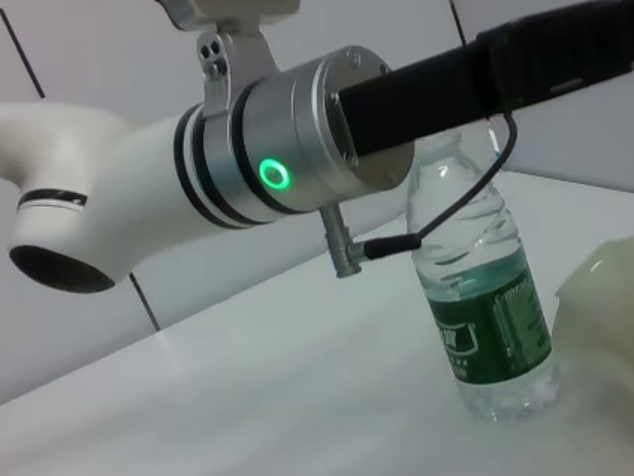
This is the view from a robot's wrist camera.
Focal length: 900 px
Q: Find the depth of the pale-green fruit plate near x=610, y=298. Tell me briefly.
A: Roughly 51.1 centimetres from the viewpoint.
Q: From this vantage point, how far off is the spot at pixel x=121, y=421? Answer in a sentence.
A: It's roughly 71.8 centimetres from the lens.
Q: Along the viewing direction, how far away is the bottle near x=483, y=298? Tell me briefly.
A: 47.2 centimetres, roughly.
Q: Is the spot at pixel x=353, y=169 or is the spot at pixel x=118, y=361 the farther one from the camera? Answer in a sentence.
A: The spot at pixel x=118, y=361 is farther.
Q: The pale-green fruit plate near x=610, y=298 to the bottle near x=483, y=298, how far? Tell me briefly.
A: About 9.0 centimetres apart.
